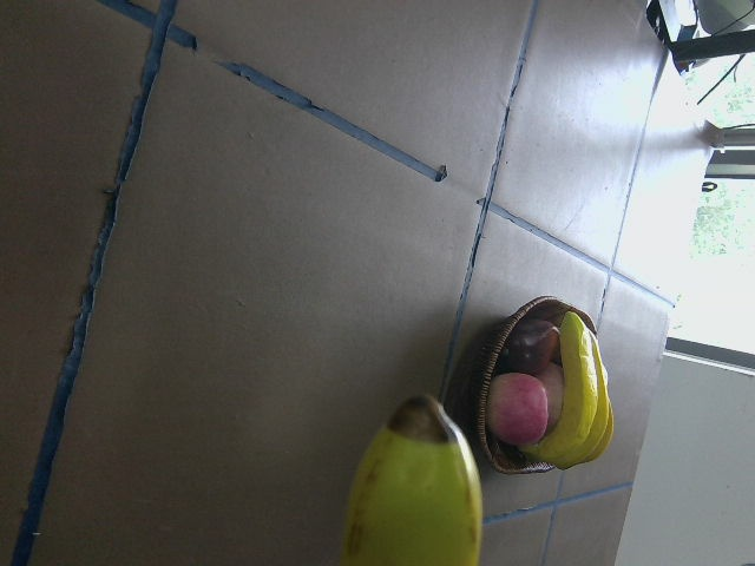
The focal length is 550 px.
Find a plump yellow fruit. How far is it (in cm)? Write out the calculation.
Position in the image: (570, 433)
Endpoints: (547, 461), (591, 333)
Apparent size = √((591 - 547)² + (461 - 333)²) = 135 px
Actual size ≈ 16.7 cm
Distance = focal length · actual size / apparent size = 550 · 16.7 / 135 = 68.0 cm
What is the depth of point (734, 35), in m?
1.017
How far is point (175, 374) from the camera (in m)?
0.389
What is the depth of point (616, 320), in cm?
97.6
